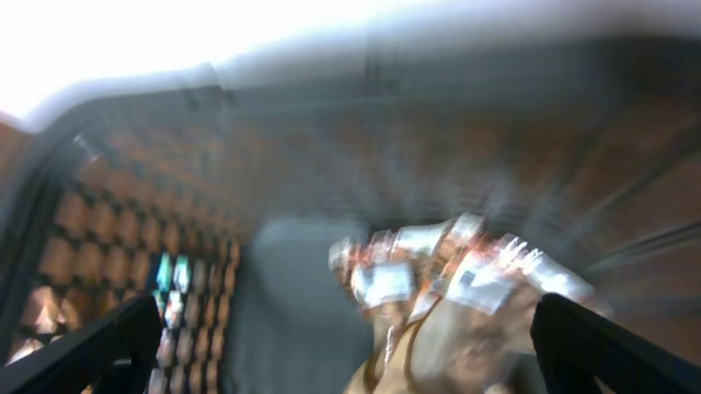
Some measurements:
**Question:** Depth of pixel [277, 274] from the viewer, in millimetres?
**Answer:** Around 439 millimetres.

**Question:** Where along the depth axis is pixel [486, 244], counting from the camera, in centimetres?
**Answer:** Around 37.6 centimetres.

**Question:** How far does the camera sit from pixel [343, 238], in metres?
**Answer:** Around 0.433 metres.

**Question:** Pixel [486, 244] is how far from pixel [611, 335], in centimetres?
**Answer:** Around 32.2 centimetres.

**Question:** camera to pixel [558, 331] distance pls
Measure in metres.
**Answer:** Around 0.086 metres.

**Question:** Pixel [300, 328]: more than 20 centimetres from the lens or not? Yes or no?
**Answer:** Yes.

